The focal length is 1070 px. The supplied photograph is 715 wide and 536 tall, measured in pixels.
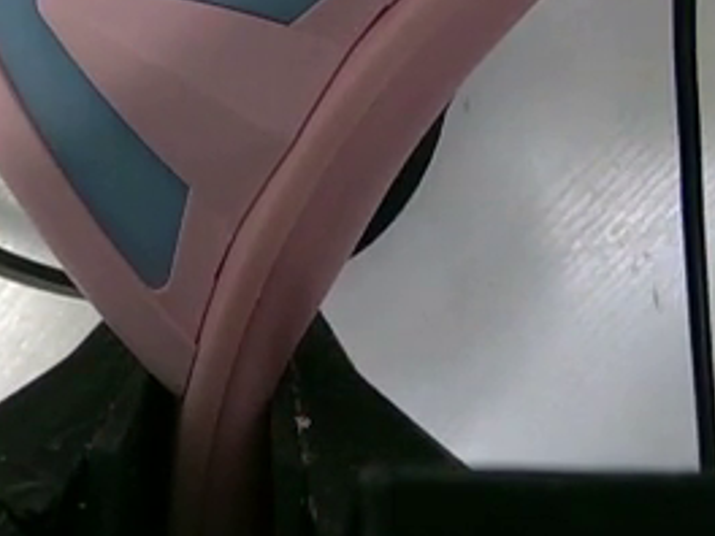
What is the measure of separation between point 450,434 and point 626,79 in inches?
4.46

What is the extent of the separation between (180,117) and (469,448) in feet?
0.761

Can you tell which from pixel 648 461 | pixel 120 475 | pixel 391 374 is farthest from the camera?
pixel 648 461

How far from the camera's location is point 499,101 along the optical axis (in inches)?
11.85

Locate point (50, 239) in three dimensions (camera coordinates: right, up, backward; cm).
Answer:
(-2.8, 0.3, -9.5)

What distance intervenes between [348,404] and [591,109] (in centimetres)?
22.6

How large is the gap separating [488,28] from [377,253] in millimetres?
205

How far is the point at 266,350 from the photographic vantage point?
100 mm

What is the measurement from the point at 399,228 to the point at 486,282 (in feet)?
0.098

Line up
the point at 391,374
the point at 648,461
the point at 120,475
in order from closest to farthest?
the point at 120,475
the point at 391,374
the point at 648,461

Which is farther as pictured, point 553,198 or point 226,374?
point 553,198

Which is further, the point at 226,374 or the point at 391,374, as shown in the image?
the point at 391,374

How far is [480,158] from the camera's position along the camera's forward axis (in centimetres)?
30.2

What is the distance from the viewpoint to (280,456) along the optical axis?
0.088m

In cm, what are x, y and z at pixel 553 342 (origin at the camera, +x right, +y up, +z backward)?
(5.6, -2.1, -31.3)

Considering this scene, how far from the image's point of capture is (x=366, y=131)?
0.094 m

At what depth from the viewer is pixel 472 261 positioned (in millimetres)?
305

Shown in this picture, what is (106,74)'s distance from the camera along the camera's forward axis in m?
0.091

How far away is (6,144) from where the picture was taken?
0.301 feet

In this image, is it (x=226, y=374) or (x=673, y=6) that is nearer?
(x=226, y=374)

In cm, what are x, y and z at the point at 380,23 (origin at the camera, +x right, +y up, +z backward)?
(0.2, 2.1, -9.2)

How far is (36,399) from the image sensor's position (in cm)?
9.9

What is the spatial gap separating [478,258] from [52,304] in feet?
0.388
